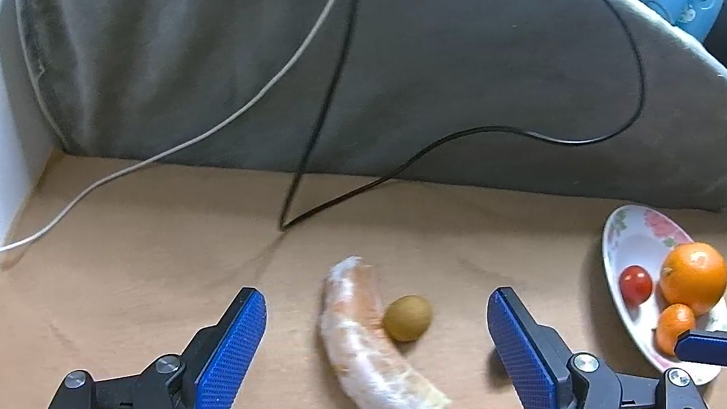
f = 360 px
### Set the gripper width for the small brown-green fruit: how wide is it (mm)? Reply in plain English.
Somewhere near 28 mm.

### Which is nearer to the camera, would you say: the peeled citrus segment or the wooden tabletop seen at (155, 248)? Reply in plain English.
The nearer one is the peeled citrus segment.

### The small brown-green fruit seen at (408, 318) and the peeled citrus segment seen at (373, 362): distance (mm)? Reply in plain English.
I get 31 mm.

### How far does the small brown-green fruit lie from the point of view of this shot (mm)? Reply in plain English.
I'd estimate 168 mm.

